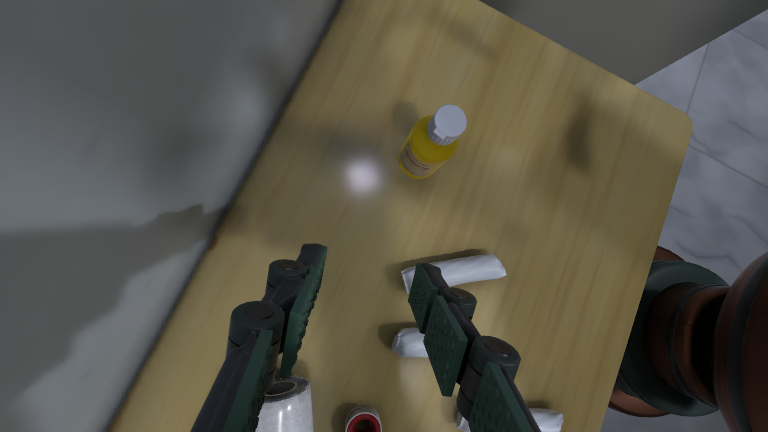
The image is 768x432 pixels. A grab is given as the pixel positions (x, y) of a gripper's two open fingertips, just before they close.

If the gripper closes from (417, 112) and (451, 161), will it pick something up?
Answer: Yes

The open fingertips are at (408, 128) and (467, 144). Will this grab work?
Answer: Yes

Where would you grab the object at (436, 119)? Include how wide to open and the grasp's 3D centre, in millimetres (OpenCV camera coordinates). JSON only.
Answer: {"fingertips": [[409, 116], [460, 160]], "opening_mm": 56, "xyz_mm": [43, -65, 279]}

